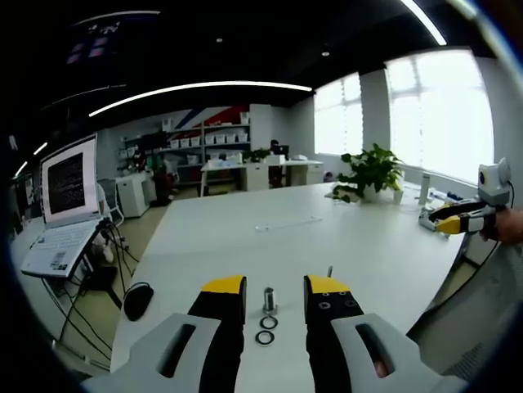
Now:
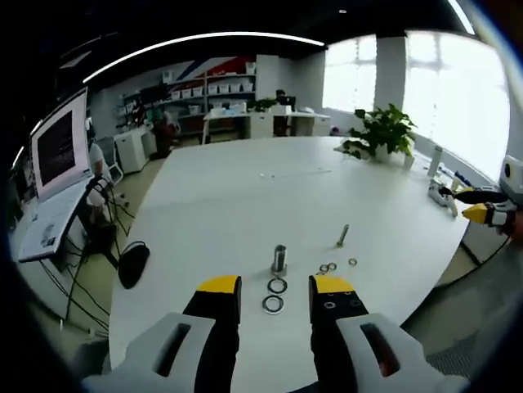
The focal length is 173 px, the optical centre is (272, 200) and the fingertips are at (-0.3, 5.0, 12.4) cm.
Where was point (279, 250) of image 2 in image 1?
[267, 292]
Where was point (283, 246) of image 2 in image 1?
[271, 289]
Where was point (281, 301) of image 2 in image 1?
[272, 335]
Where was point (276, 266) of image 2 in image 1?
[267, 306]
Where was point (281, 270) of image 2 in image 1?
[272, 309]
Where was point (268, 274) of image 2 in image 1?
[260, 313]
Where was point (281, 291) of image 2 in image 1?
[272, 327]
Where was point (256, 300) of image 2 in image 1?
[249, 334]
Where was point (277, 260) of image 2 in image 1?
[267, 301]
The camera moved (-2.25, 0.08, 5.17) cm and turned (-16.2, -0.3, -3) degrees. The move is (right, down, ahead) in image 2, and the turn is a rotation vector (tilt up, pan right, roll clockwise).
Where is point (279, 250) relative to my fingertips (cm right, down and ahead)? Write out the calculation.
Same point in image 1: (267, 292)
Lens distortion: too large to triangulate
Depth by eye ≈ 27.0 cm
Right of the camera ≈ 1.0 cm
Down from the camera ≈ 8.1 cm
From the fingertips = (right, down, depth) − fingertips = (1.0, 8.1, 27.0) − (-0.3, 5.0, 12.4) = (1.3, 3.1, 14.6) cm
If I closed now, would that point be between the fingertips? no
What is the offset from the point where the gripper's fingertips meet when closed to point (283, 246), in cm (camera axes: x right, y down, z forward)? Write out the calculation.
Same point in image 1: (271, 289)
Lens distortion: small
Without the rotation = (271, 289) rotated by (16.2, 0.3, 3) degrees = (269, 234)
Disparity in x = 269 − 283 = -14 px
Pixels from centre = 269 − 272 = -3 px
Depth = (focal length × move right − pixels from centre × move ahead) ÷ disparity = (173 × (-2.25) − (-3) × 5.17) ÷ (-14) = (-389.25 − (-15.51)) ÷ (-14) = -373.74 ÷ (-14) = 26.7 cm
Right of the camera ≈ 1.7 cm
Down from the camera ≈ 7.4 cm
From the fingertips = (right, down, depth) − fingertips = (1.7, 7.4, 26.7) − (-0.3, 5.0, 12.4) = (2.0, 2.4, 14.3) cm
If I closed now, would that point be between the fingertips? no
